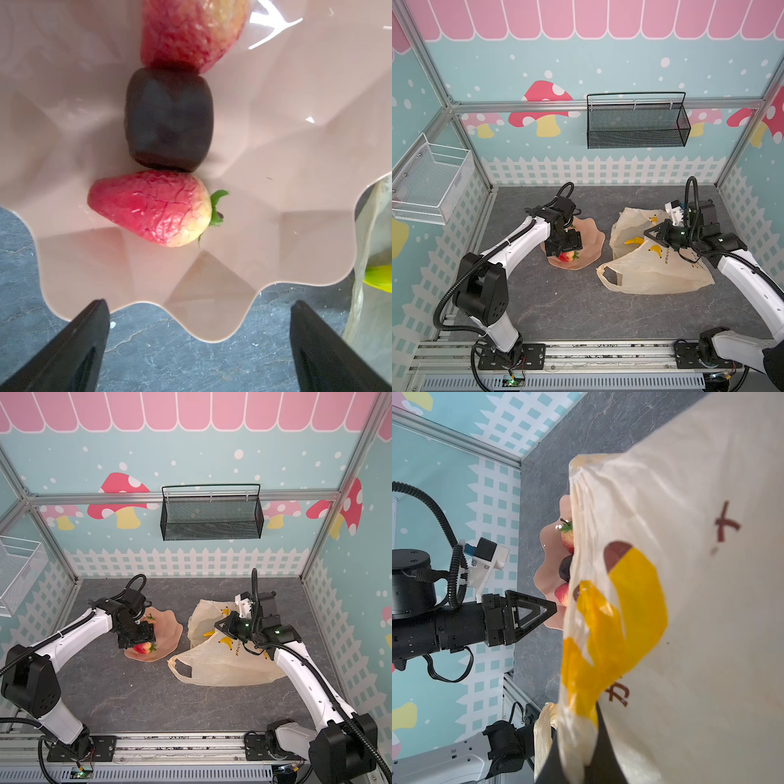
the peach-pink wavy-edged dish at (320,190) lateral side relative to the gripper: right
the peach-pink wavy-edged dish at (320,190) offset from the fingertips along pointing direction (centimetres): 8.3
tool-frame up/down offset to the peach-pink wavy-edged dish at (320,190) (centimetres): up 1.5
